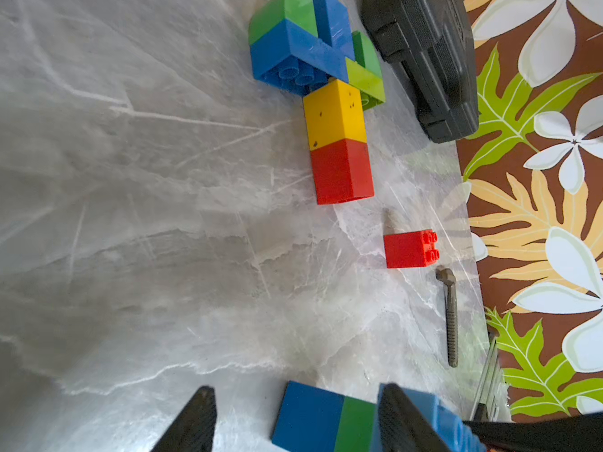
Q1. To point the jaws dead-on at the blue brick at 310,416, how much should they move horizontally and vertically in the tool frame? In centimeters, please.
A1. Right by 0.7 centimeters; down by 6.9 centimeters

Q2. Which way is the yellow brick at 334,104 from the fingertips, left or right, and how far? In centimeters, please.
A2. Right by 2.6 centimeters

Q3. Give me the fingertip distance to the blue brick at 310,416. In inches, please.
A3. 3.2 inches

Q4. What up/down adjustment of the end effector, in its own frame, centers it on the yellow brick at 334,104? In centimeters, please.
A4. Up by 6.7 centimeters

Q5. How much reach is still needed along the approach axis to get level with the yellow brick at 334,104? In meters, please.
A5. 0.164 meters

